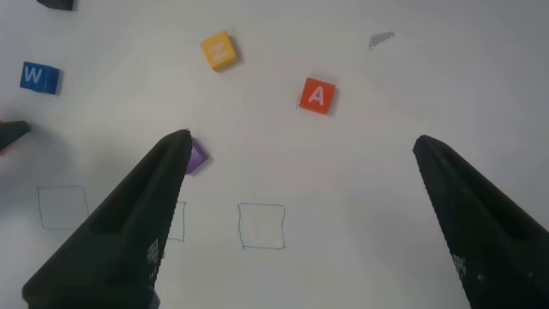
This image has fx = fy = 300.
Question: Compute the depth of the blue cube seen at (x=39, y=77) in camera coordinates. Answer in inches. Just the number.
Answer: 13.0

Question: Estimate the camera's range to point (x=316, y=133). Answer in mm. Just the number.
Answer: 322

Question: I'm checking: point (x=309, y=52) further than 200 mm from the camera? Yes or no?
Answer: Yes

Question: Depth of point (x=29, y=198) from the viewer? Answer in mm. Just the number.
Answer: 349

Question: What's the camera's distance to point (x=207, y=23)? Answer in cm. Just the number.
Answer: 33.1

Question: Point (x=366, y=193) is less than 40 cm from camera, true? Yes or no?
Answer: Yes

